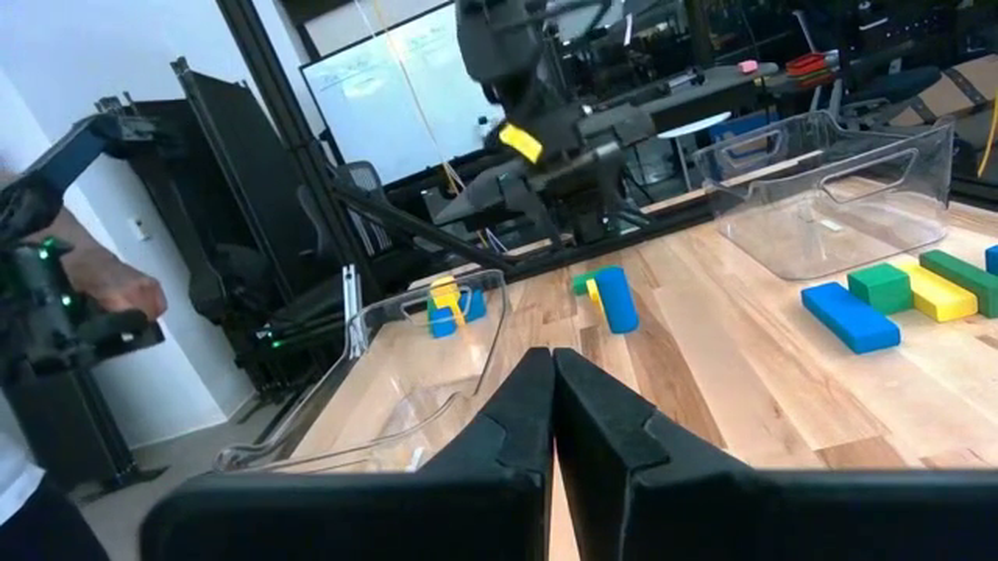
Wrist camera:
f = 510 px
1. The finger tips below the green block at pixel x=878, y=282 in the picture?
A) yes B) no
A
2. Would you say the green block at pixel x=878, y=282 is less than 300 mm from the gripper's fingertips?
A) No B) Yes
A
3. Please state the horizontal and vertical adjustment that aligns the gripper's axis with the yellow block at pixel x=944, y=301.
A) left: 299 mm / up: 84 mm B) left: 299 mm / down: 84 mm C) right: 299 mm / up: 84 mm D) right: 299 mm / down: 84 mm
D
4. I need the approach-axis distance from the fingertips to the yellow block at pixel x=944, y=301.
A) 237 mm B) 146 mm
A
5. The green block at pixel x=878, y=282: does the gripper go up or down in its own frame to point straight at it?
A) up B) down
B
